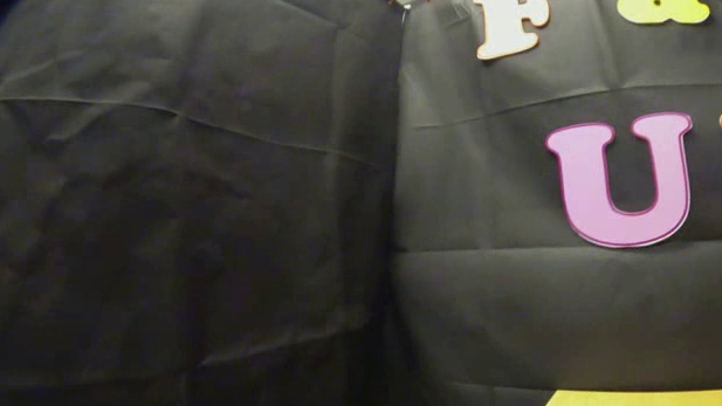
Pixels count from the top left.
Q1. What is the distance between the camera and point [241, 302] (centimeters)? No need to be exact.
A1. Point [241, 302] sits about 50 centimeters away.

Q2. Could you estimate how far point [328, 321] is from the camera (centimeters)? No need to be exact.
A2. Close to 63 centimeters.

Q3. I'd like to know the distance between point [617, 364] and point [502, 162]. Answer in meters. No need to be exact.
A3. 0.56 meters

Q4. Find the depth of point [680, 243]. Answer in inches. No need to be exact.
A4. Close to 19 inches.

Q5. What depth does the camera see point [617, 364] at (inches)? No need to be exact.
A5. It's 20 inches away.

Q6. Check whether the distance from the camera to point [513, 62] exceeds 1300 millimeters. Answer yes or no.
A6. no

